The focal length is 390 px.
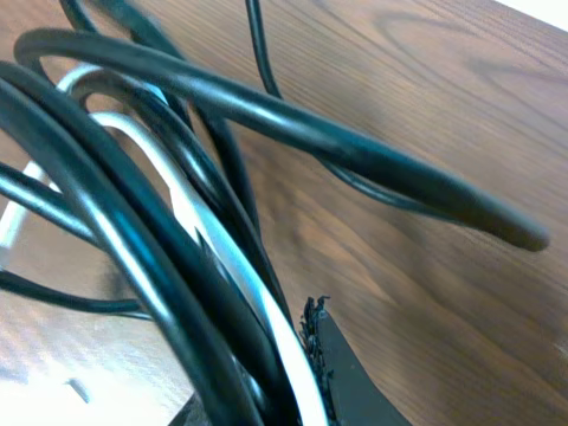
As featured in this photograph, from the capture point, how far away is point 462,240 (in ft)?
0.956

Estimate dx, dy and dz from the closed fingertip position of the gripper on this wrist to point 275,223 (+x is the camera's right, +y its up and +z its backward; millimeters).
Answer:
(-3, 27, -194)

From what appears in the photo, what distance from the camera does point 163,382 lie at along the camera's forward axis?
239 mm

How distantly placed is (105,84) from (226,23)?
0.336 m

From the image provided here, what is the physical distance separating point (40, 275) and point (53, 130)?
0.250 meters

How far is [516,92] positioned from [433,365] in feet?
0.857

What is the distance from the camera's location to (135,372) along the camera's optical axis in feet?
0.788

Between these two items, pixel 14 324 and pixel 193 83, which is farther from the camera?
pixel 14 324

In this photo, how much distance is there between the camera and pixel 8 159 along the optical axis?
298 mm

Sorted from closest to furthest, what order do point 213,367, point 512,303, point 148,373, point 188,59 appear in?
point 213,367, point 148,373, point 512,303, point 188,59

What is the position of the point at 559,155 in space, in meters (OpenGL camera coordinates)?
(0.233, 0.049, -0.330)

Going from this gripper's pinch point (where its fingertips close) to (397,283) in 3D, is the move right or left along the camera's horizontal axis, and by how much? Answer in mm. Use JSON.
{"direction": "right", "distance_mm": 83}

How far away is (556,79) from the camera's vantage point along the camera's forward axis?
36.7 cm

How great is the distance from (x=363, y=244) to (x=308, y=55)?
0.192 m

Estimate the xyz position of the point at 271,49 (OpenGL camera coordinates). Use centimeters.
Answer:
(-1.2, 15.6, -36.4)

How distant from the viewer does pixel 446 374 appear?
251 mm

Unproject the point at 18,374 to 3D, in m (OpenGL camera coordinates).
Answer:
(-0.168, -0.102, -0.236)

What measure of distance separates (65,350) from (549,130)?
0.419m

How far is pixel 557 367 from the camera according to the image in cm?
25.7

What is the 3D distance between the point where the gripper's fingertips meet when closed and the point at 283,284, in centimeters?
17.5

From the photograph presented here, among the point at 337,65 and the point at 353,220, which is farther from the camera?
the point at 337,65

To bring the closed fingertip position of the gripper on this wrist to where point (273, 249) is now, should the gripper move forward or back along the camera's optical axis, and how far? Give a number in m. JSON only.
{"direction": "forward", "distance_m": 0.185}

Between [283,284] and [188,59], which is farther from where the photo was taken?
[188,59]

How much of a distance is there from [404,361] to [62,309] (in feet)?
0.756

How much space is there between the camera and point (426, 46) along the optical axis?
376 mm

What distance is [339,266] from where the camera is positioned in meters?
0.277

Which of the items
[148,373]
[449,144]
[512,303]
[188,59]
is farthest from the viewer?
[188,59]
